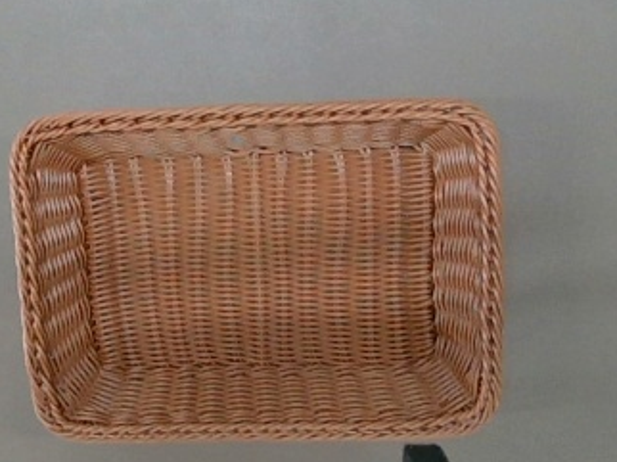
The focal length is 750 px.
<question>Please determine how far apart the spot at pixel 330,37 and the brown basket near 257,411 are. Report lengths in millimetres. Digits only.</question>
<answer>286</answer>
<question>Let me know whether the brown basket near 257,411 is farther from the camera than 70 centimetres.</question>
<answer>Nope.</answer>
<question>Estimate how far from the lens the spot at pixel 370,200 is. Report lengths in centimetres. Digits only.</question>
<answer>58.0</answer>
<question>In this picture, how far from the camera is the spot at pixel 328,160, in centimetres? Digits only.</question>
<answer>57.3</answer>
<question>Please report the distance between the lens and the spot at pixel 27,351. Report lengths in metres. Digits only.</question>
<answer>0.530</answer>
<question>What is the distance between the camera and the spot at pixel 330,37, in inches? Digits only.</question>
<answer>22.0</answer>
